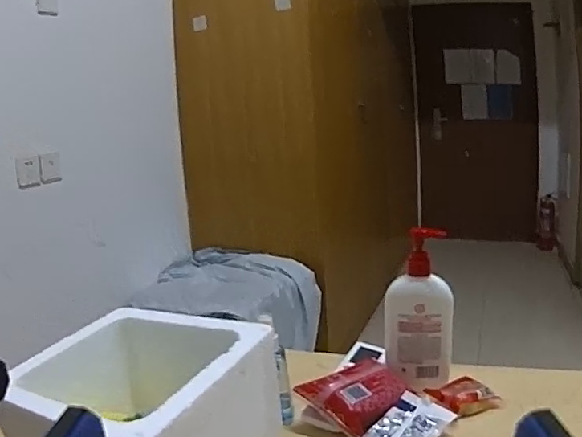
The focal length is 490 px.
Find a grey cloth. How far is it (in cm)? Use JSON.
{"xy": [215, 279], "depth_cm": 178.9}
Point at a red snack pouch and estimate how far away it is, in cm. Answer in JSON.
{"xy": [353, 396], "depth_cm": 50.0}
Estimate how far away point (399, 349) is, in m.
0.572
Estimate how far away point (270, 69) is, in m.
1.733
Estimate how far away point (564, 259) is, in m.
3.302
